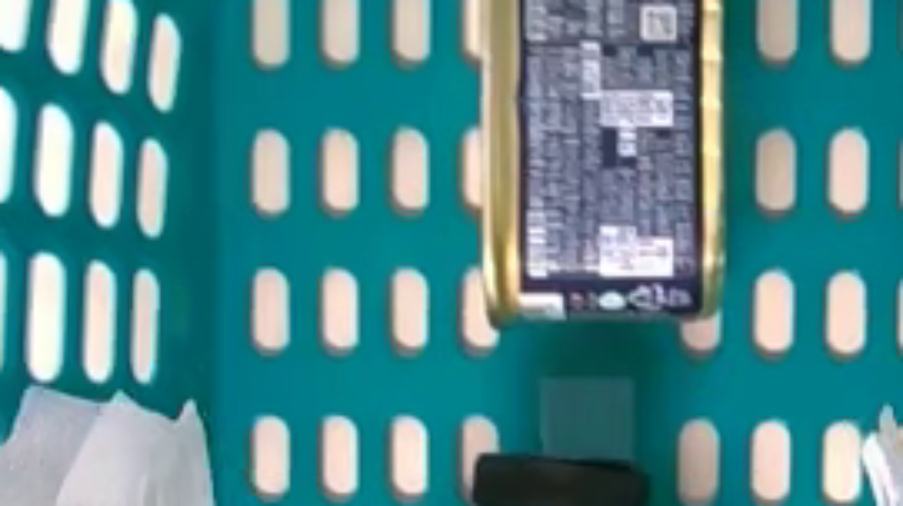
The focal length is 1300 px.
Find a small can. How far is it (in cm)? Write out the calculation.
Location: (604, 161)
Edges: (484, 98), (718, 98)
Size in the image = 718 - 484 = 234 px
Physical size ≈ 4.9 cm
Depth = focal length · physical size / size in the image = 1300 · 4.9 / 234 = 27.2 cm
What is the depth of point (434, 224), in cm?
32.8
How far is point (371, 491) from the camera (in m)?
0.333
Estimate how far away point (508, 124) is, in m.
0.271
